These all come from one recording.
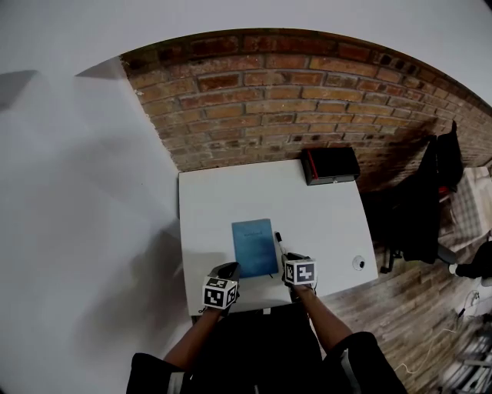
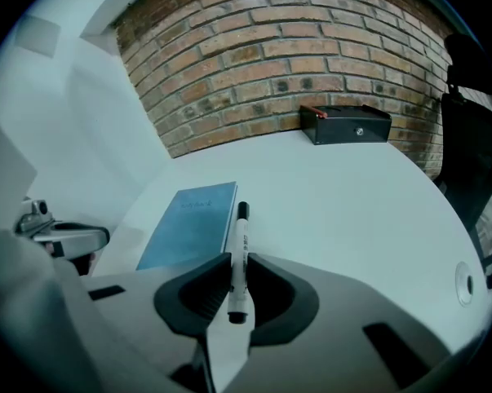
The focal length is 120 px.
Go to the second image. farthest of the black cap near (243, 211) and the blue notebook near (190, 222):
blue notebook
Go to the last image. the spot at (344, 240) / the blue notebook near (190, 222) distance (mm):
218
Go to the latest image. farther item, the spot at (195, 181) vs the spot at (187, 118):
spot at (187, 118)
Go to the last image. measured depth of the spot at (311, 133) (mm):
290
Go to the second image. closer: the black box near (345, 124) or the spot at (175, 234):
spot at (175, 234)
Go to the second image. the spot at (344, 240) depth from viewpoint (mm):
121
